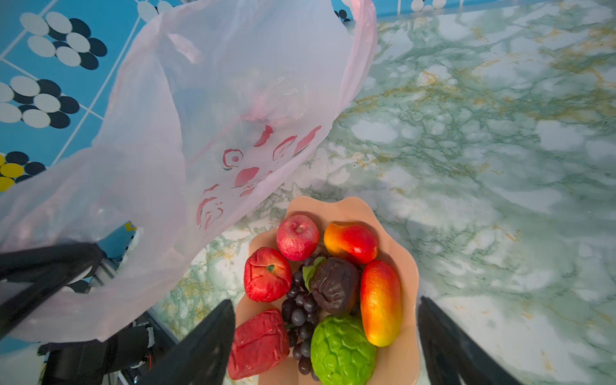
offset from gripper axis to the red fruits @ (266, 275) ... left 2.8 inches, down 5.1 inches
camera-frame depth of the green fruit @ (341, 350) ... 8.7 inches
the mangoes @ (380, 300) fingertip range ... 6.2 inches
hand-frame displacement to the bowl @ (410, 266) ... right 3.8 inches, down 3.7 inches, forward 4.4 inches
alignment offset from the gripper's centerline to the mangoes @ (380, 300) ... right 2.3 inches, down 4.5 inches
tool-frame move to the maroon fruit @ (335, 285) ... right 0.5 inches, down 4.2 inches, forward 4.0 inches
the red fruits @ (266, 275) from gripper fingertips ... 7.9 inches
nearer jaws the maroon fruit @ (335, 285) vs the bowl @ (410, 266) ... the maroon fruit
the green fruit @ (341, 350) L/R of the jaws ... right
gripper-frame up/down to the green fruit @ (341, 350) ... down 6.0 inches
